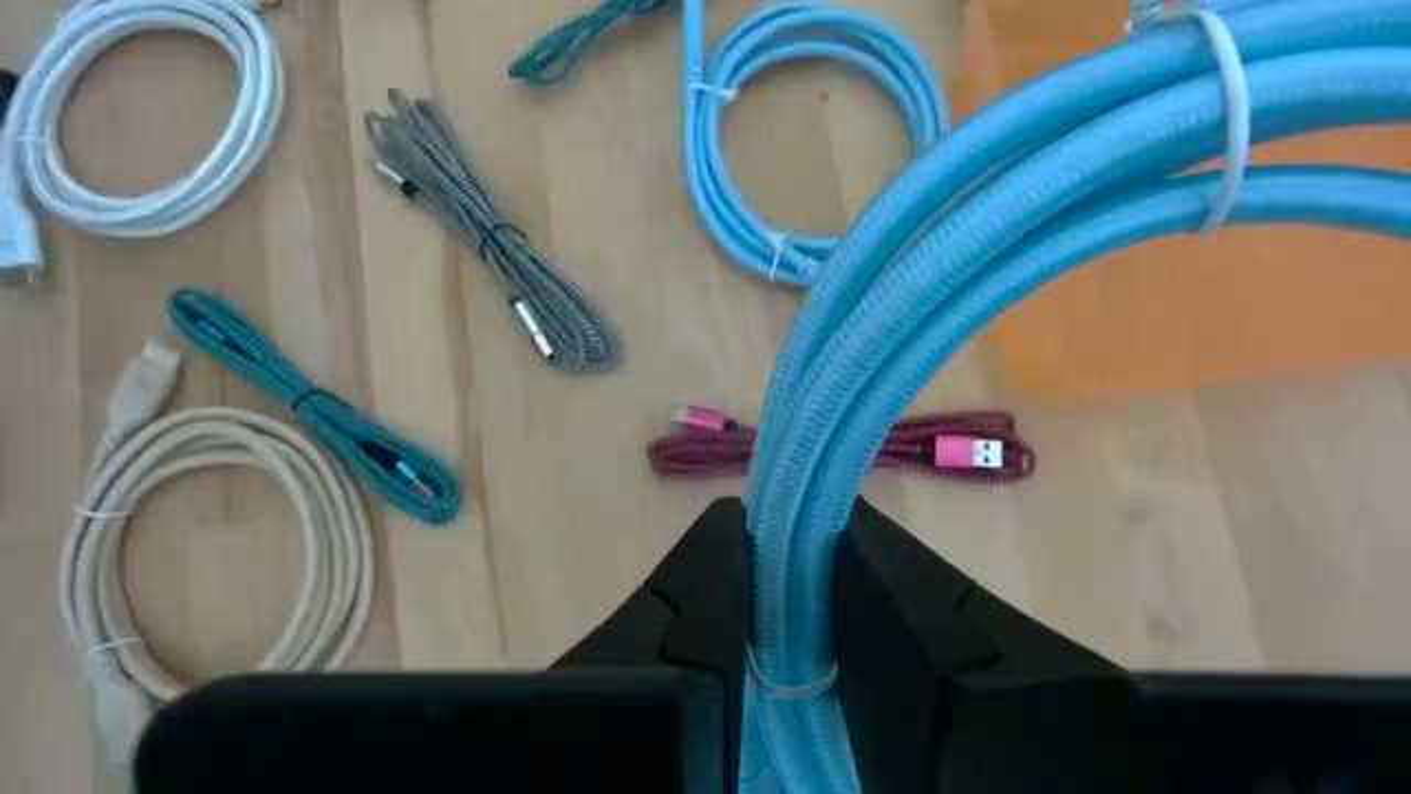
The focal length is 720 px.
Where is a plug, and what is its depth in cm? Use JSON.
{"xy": [144, 387], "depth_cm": 32.2}
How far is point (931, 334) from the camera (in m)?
0.09
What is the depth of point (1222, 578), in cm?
31.6
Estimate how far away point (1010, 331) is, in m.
0.33
